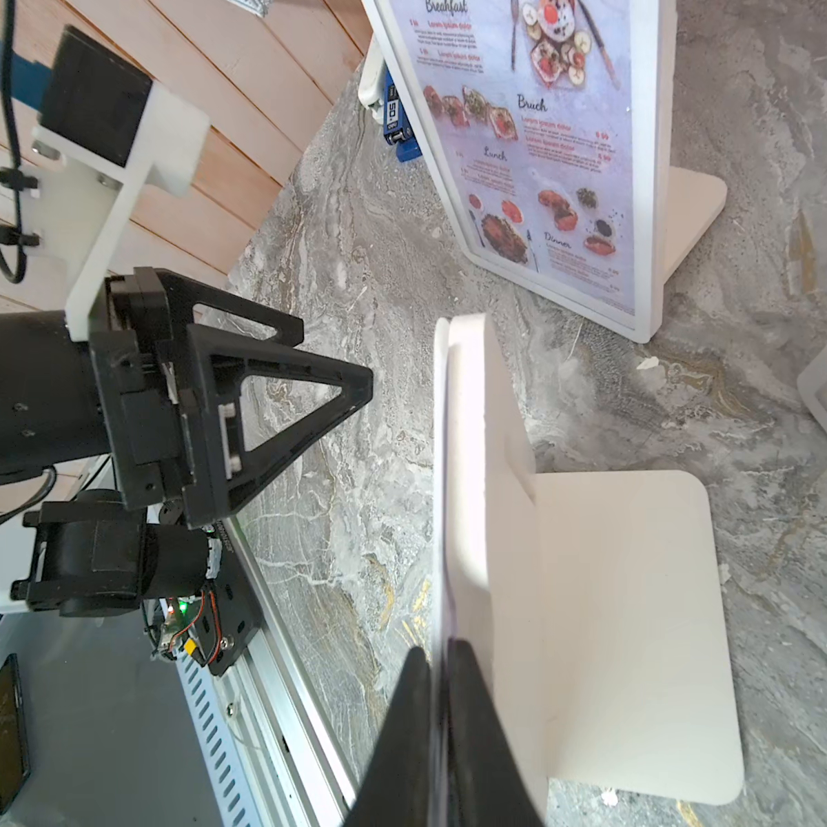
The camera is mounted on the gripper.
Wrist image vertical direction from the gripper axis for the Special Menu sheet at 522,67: up
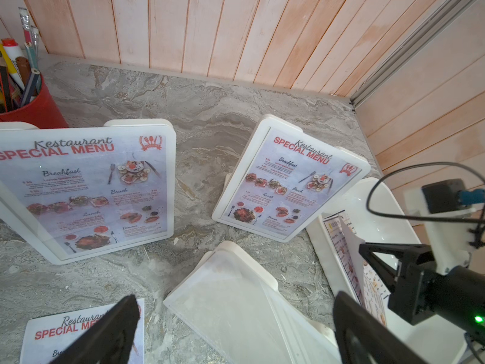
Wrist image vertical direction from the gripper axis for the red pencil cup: up
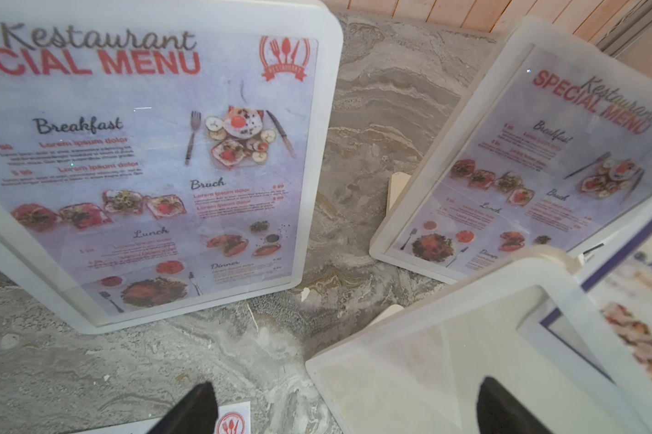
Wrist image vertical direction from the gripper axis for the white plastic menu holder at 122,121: up
